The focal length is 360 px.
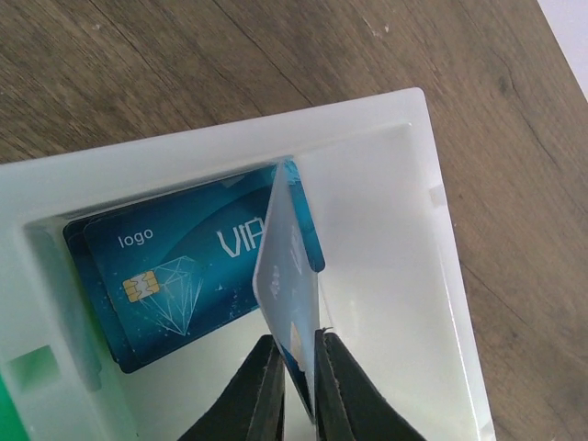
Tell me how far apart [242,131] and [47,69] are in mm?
97

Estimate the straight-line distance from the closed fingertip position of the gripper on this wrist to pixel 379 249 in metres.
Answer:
0.061

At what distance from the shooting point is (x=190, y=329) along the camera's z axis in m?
0.139

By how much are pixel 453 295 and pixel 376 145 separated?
5.7 cm

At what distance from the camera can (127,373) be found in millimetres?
130

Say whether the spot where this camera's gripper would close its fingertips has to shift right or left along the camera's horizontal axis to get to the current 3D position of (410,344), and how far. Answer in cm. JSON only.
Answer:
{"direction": "right", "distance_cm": 4.5}

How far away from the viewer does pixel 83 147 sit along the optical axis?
135 mm

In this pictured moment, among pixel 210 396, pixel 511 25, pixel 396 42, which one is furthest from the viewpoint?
pixel 511 25

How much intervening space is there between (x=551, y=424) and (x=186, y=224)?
0.355 m

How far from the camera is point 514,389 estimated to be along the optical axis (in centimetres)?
27.9

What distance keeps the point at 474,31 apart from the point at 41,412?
307mm

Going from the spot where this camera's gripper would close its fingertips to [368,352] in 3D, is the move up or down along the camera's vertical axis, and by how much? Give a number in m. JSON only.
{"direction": "down", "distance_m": 0.026}

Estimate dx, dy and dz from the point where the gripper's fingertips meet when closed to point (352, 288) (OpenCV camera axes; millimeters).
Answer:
(25, -5, 71)

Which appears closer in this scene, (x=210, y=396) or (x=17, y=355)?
(x=17, y=355)

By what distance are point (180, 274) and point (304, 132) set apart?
7.7cm

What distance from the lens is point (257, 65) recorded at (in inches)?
6.72

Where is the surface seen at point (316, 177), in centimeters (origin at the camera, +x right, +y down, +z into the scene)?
(0.8, -2.0, 15.7)

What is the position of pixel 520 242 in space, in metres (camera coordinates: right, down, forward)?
(0.176, 0.015, 0.282)

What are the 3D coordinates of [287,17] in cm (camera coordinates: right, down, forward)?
(-0.5, -10.3, 17.9)

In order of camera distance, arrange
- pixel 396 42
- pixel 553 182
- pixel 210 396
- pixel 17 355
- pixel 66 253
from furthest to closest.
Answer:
1. pixel 553 182
2. pixel 396 42
3. pixel 210 396
4. pixel 66 253
5. pixel 17 355

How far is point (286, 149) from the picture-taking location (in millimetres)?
89

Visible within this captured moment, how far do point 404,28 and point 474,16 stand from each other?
0.074 meters

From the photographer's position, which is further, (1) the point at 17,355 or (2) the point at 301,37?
(2) the point at 301,37

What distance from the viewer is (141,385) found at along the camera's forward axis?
141 millimetres

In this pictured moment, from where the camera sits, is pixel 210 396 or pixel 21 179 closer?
pixel 21 179

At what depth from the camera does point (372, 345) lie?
0.166m

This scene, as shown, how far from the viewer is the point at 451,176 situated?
0.790 ft
